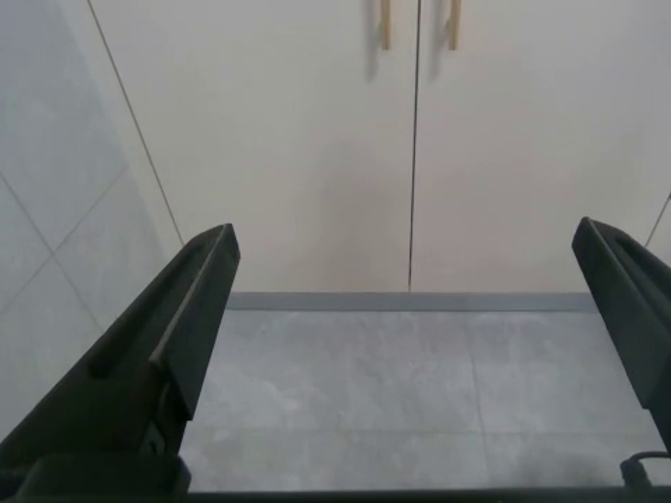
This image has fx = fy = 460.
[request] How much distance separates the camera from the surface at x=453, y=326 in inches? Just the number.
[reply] 36.4
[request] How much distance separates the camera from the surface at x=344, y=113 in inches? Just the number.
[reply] 24.6
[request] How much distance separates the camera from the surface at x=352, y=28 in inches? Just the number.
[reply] 21.6
